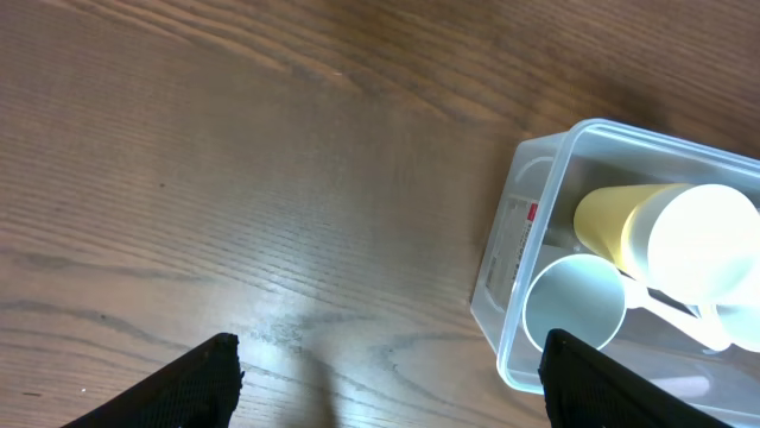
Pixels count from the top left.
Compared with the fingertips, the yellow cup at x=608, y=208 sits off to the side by 17.2 cm right.
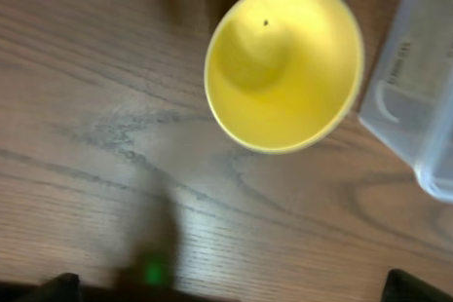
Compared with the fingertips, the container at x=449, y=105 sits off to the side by 10.6 cm right.
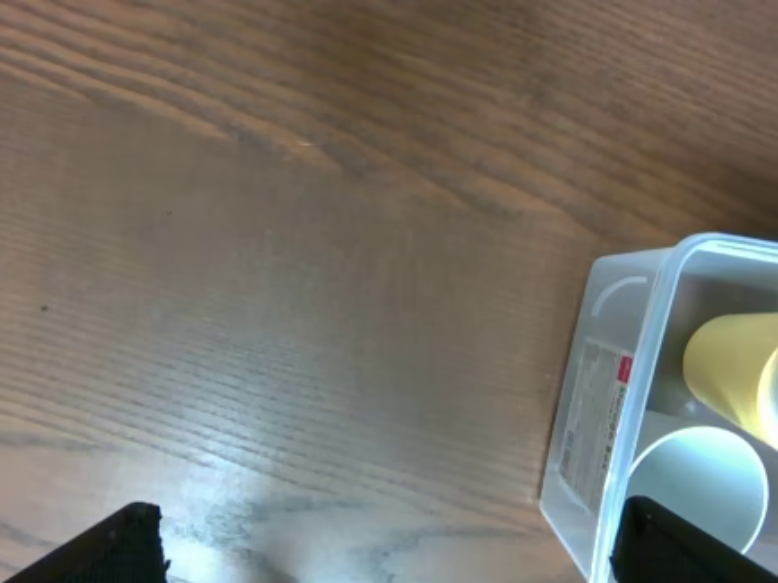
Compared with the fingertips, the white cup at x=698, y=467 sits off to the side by 15.7 cm right.
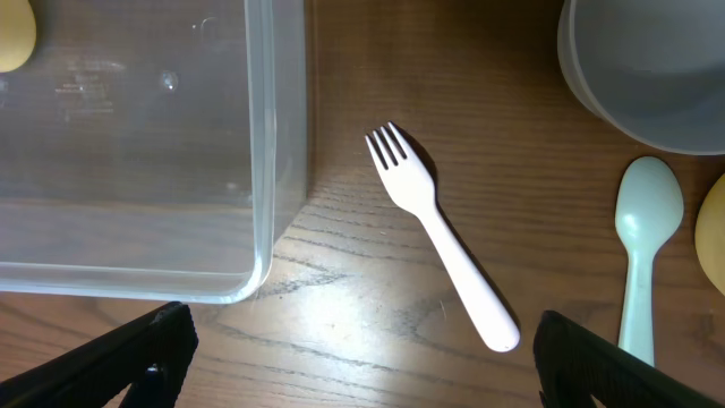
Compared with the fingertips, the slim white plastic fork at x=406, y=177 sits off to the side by 2.6 cm right.
